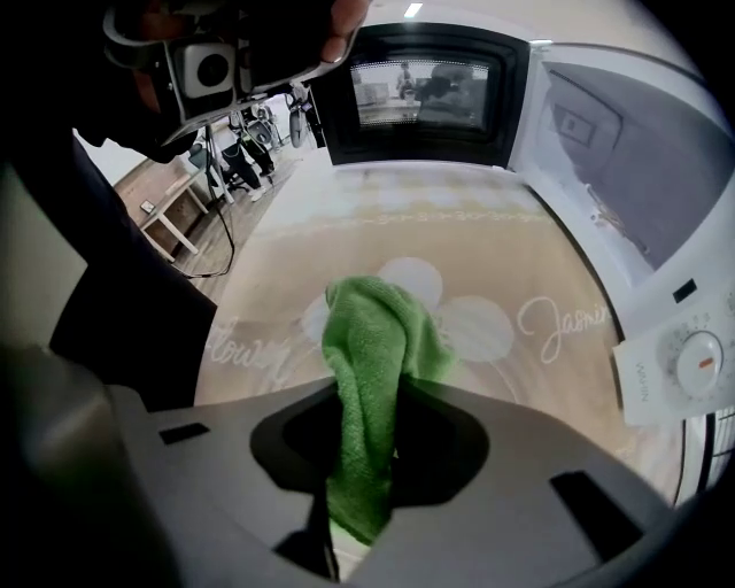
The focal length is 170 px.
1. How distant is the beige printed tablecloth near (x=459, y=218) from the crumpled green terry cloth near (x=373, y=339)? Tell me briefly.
Close to 0.191 meters.
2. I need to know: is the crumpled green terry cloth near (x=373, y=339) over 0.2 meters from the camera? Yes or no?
No
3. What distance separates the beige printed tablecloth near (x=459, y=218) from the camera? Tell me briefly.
About 0.195 meters from the camera.
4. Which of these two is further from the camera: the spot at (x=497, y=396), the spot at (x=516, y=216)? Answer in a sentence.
The more distant is the spot at (x=516, y=216).
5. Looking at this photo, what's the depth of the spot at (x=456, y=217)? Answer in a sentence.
Its depth is about 0.198 meters.
